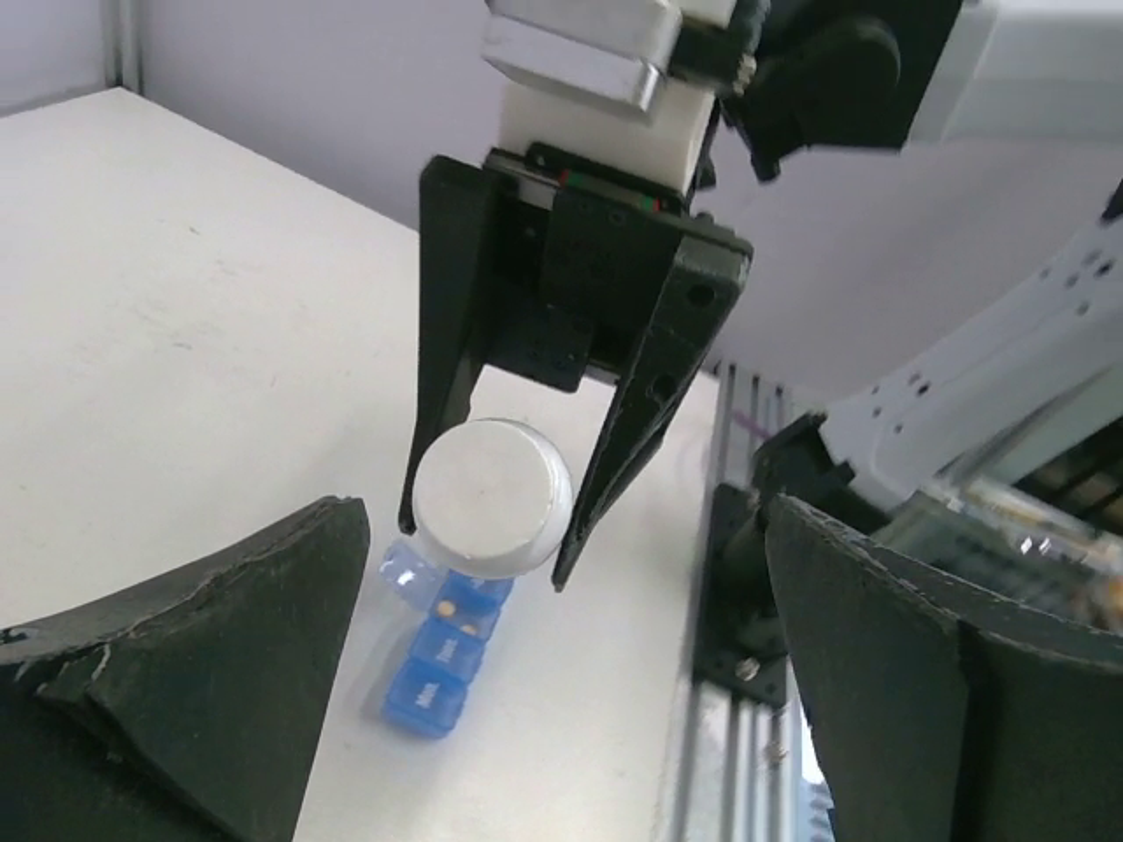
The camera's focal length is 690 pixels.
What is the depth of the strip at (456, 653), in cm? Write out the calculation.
True size ≈ 4.1 cm
Edges: (414, 636), (482, 664)
Size in the image = sqrt((482 - 414)^2 + (664 - 636)^2) = 74 px
Depth = focal length * true size / size in the image = 690 * 4.1 / 74 = 38.2 cm
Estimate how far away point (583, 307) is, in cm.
23.5
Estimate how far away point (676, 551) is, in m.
0.537
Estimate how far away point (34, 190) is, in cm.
55.3
